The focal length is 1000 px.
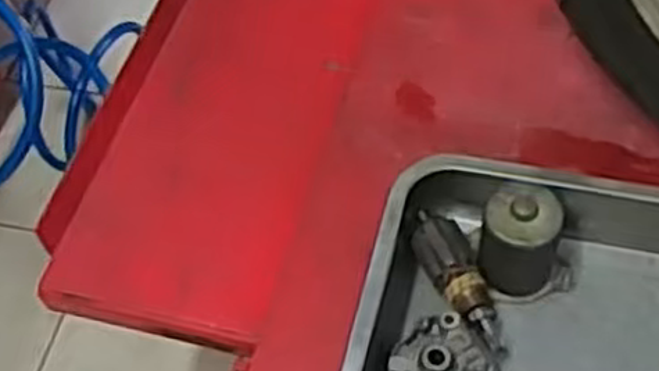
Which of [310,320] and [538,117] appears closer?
[310,320]

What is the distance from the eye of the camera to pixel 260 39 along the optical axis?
2.678 ft

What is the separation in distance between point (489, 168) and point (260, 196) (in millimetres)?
170

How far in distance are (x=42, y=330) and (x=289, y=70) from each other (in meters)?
0.447

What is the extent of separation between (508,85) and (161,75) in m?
0.277

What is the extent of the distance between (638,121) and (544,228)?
0.598 ft

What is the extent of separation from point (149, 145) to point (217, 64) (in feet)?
0.310

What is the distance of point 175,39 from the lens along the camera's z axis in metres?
0.828

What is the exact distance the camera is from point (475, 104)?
759 millimetres

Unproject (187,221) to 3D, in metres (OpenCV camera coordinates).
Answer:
(-0.103, 0.026, 0.726)

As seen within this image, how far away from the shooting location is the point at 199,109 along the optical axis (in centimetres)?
78.2

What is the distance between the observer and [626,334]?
2.117ft

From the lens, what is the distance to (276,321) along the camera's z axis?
2.187 ft

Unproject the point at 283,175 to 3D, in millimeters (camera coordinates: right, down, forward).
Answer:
(-34, -7, 740)

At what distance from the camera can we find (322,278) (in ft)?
2.259

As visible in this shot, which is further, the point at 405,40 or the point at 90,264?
the point at 405,40

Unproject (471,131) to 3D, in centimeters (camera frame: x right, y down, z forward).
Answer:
(10.6, -4.1, 74.4)

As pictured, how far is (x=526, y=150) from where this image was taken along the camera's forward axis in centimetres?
72.8

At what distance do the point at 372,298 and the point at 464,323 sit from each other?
0.061 m

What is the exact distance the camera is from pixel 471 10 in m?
0.806
